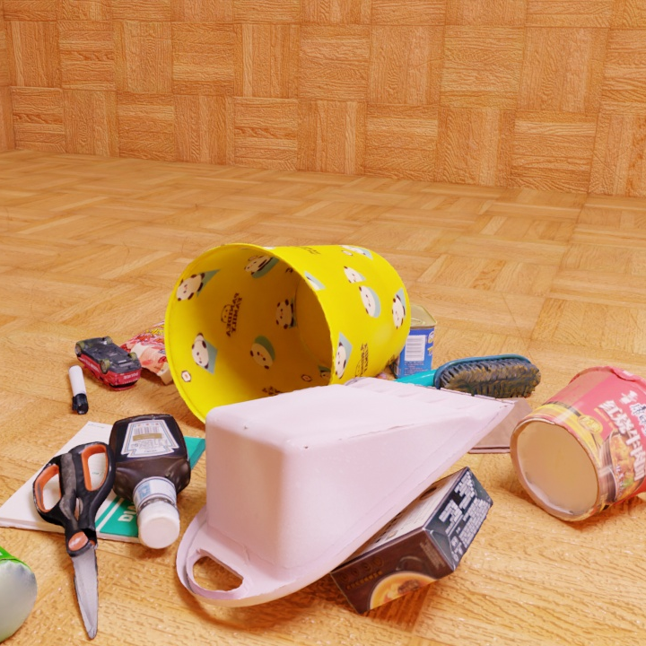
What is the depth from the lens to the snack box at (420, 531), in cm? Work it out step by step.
Edge pixels: (352, 607), (486, 491)
Real size across the view ≈ 14.8 cm
Apparent size = sqrt((486 - 352)^2 + (607 - 491)^2) = 177 px
Focal length ≈ 820 px
Distance = focal length * real size / apparent size = 820 * 14.8 / 177 = 68.6 cm
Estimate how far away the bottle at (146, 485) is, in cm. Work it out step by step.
Edge pixels: (145, 414), (158, 548)
Real size across the view ≈ 13.2 cm
Apparent size = sqrt((158 - 145)^2 + (548 - 414)^2) = 135 px
Distance = focal length * real size / apparent size = 820 * 13.2 / 135 = 80.2 cm
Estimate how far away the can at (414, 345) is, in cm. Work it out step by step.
Edge pixels: (417, 304), (401, 377)
Real size across the view ≈ 10.5 cm
Apparent size = sqrt((417 - 401)^2 + (377 - 304)^2) = 75 px
Distance = focal length * real size / apparent size = 820 * 10.5 / 75 = 114.8 cm
